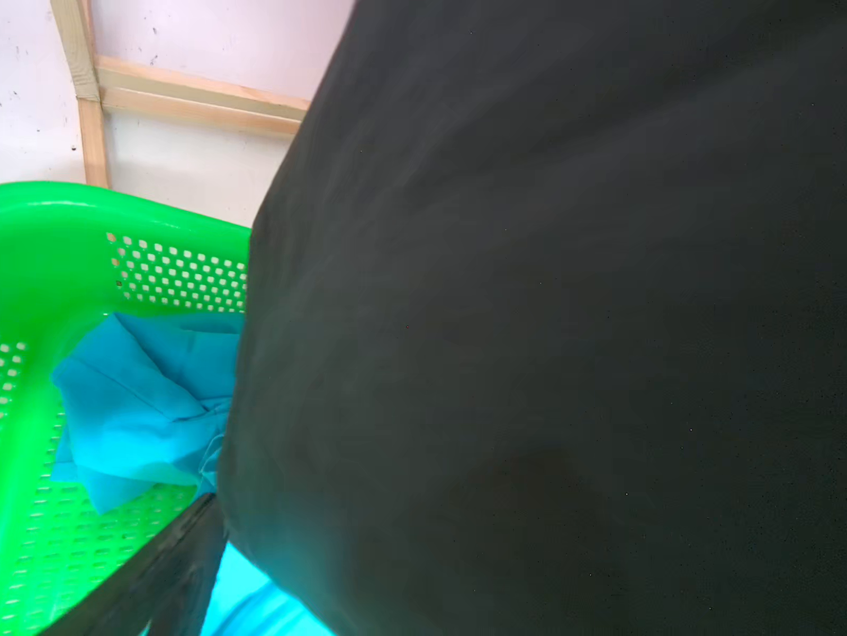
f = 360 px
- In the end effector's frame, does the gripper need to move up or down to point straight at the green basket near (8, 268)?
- Move up.
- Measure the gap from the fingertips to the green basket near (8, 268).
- Around 21.0cm to the green basket.
